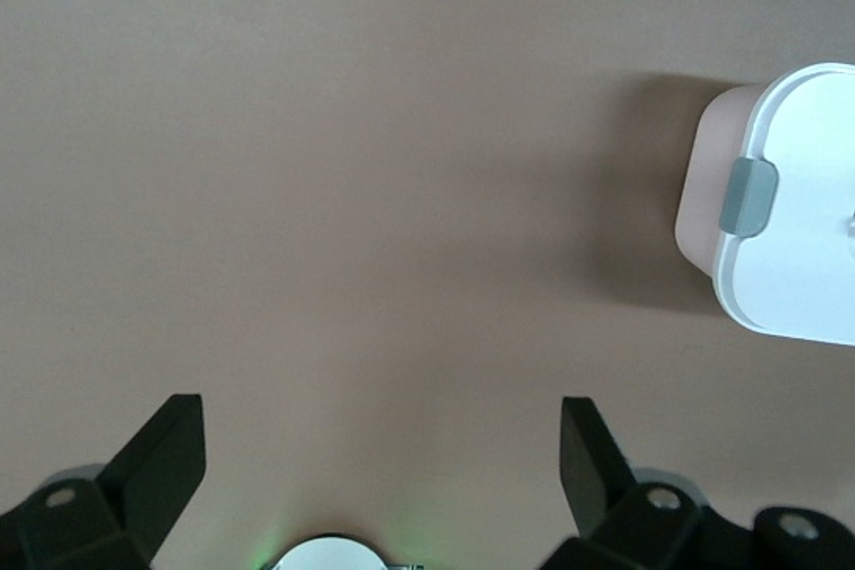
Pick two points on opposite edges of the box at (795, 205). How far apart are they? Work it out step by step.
Physical size: about 23.2 cm
Endpoints: (795, 72), (795, 337)
Apparent size = 337 - 72 = 265 px
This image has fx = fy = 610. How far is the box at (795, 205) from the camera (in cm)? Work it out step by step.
Depth = focal length * physical size / apparent size = 610 * 23.2 / 265 = 53.4 cm
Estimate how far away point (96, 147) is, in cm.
61.5
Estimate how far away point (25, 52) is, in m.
0.59
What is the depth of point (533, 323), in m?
0.68
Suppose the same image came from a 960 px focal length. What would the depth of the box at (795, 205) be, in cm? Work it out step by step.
Depth = focal length * physical size / apparent size = 960 * 23.2 / 265 = 84.0 cm
